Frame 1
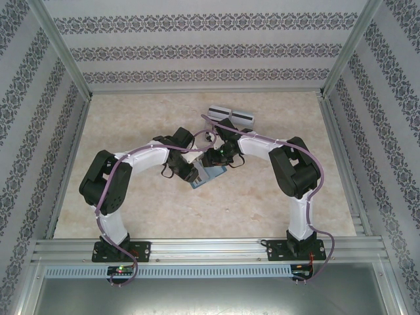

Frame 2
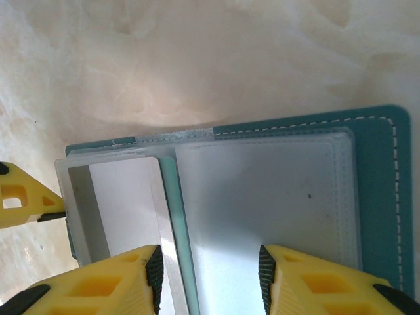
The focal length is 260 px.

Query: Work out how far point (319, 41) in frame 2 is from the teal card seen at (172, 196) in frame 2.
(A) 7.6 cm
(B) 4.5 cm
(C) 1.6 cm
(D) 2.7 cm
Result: A
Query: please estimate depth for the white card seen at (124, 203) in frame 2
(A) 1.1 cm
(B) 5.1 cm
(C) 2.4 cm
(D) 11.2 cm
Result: D
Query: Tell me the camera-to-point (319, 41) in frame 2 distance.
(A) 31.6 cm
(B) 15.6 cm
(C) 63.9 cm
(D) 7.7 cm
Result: D
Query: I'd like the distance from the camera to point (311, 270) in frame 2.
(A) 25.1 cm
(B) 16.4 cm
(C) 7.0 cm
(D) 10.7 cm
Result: C
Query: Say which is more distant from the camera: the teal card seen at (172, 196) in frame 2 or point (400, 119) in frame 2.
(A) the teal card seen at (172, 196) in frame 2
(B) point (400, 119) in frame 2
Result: A
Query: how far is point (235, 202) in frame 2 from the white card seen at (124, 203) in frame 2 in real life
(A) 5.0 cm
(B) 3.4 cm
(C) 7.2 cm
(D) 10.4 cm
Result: A
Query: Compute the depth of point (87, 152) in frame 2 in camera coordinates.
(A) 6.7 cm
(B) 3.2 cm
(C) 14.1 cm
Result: C
